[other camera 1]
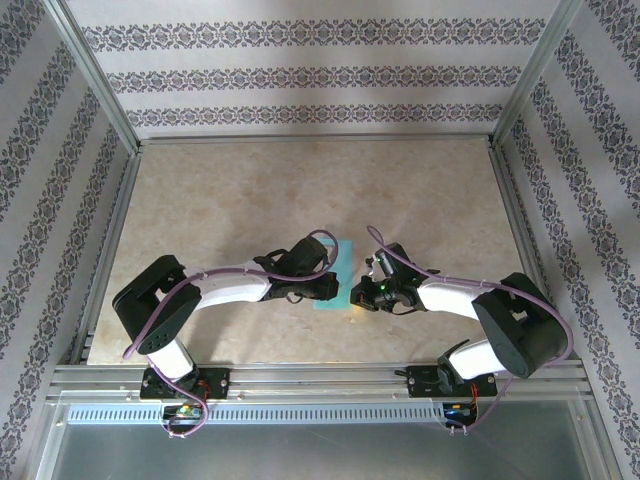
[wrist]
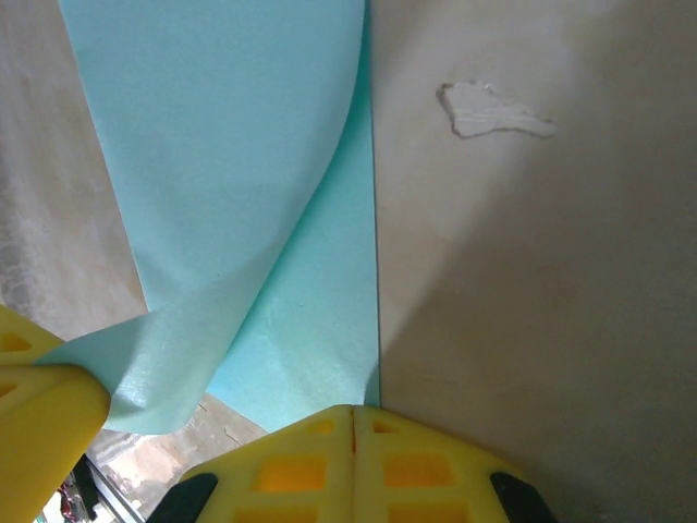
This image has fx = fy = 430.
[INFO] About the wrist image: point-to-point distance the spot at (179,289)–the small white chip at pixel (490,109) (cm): 10.6
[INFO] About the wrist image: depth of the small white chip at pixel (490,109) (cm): 5.6
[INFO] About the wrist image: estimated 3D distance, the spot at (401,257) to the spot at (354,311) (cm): 1.7
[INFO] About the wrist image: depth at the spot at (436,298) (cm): 7.1
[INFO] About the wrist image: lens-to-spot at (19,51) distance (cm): 16.3
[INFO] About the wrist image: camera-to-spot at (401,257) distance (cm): 7.3
